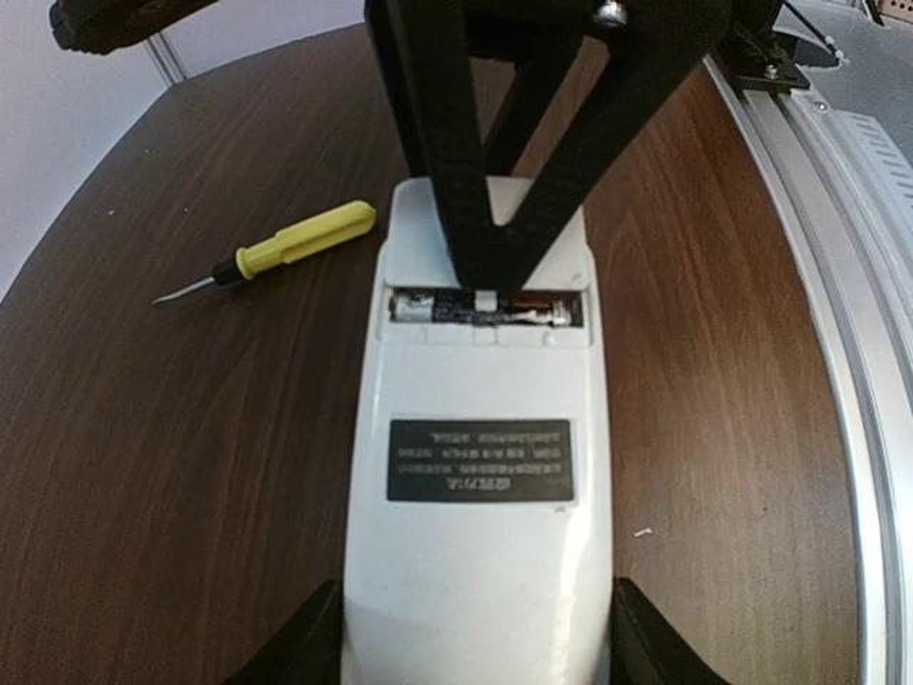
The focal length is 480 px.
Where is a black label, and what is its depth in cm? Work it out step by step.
Location: (442, 460)
Edges: (388, 460), (571, 460)
Apparent span = 571 - 388 = 183 px
Real span: about 3.6 cm
Distance from the camera = focal length * real span / apparent span = 480 * 3.6 / 183 = 9.4 cm
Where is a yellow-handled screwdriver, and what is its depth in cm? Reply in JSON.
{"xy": [347, 221], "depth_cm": 24.6}
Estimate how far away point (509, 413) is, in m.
0.097
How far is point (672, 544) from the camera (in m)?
0.146
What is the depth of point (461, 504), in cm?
8.9
